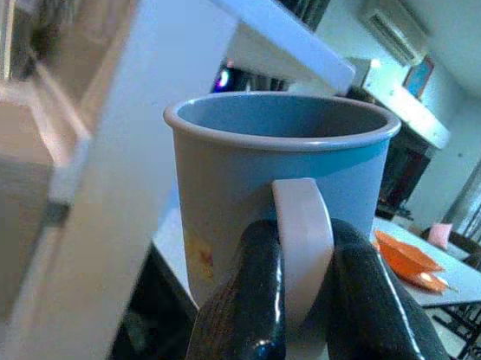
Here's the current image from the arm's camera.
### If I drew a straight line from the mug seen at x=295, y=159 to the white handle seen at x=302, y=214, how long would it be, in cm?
Approximately 2.0 cm

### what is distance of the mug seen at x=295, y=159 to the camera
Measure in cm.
Approximately 9.3 cm

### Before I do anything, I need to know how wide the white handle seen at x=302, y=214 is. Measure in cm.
Approximately 1.1 cm

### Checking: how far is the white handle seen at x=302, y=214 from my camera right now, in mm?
Approximately 80 mm

